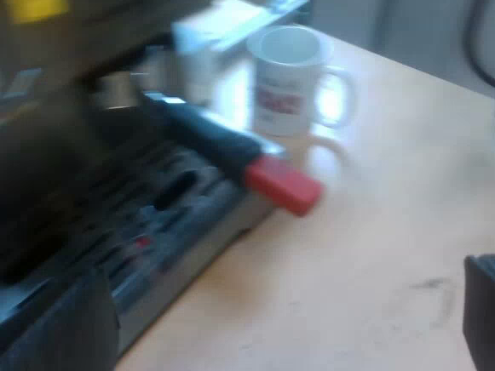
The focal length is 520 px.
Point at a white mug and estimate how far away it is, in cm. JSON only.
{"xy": [289, 54], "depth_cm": 58.9}
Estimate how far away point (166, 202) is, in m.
0.427
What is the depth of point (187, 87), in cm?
57.5
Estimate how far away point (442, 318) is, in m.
0.424
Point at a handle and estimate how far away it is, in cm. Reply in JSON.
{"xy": [349, 103], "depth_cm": 55.7}
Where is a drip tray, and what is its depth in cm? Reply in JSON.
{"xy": [149, 217], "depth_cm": 41.5}
